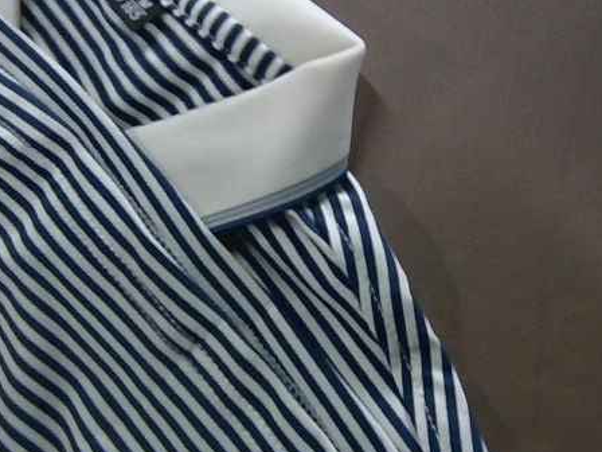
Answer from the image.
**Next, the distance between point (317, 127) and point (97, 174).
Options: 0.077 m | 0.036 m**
0.077 m

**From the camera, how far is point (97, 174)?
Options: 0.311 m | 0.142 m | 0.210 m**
0.210 m

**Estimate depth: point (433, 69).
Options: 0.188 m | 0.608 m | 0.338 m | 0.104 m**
0.188 m

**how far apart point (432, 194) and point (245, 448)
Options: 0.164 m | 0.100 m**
0.100 m

